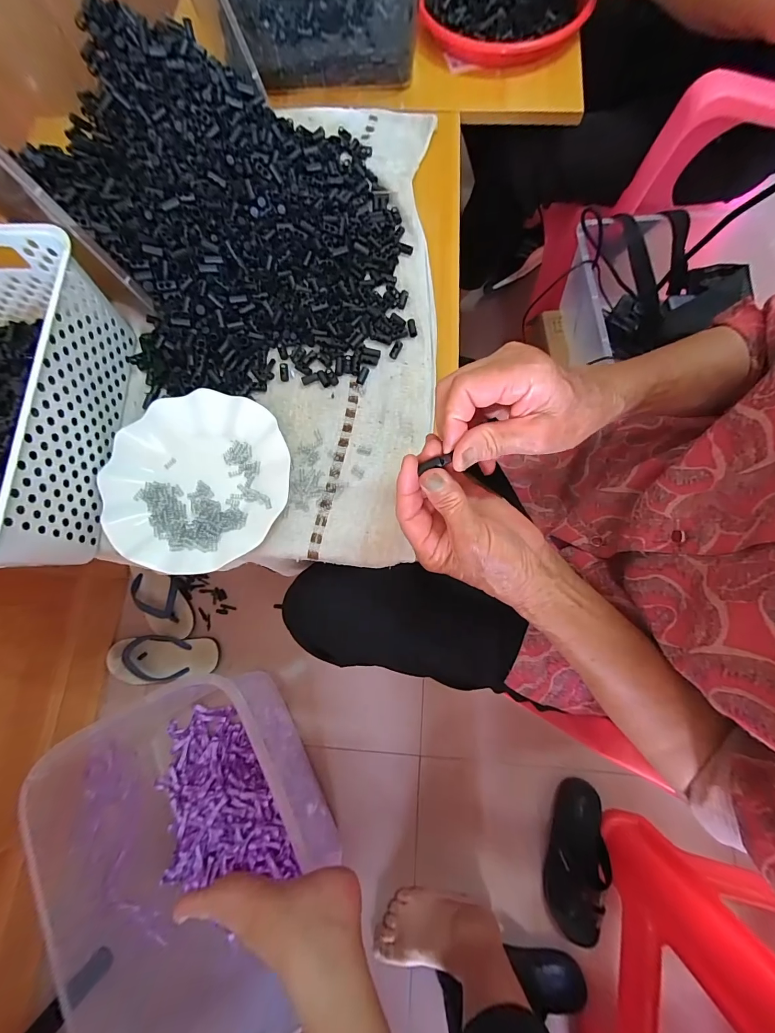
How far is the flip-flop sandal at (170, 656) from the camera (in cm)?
82.7
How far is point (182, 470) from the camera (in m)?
0.37
